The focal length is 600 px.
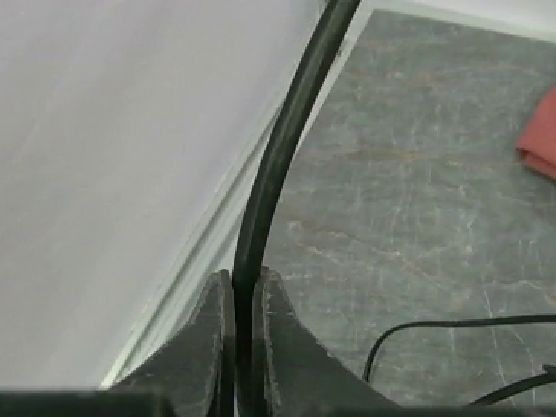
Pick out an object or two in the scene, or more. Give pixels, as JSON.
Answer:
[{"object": "thick black cable", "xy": [284, 148]}]

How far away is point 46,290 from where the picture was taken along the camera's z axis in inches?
17.39

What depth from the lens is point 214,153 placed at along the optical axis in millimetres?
601

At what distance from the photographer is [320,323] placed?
1.633 feet

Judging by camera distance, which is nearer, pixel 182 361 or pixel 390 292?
pixel 182 361

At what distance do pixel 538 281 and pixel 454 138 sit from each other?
0.511 feet

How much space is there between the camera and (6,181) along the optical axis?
37.4 cm

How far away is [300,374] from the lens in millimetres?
85

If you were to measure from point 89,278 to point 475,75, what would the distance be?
415mm

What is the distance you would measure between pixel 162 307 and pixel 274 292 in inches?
17.85

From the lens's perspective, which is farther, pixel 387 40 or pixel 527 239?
pixel 387 40

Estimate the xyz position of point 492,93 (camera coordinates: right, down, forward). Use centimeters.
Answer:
(20.7, -11.1, 58.5)

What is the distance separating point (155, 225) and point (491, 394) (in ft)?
1.027

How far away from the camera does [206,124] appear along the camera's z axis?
57.0 centimetres

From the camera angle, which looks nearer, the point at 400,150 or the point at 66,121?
the point at 66,121

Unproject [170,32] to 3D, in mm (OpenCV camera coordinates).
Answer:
(-86, -139, 473)

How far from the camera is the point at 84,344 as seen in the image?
50.9cm

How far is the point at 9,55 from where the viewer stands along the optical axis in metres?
0.345
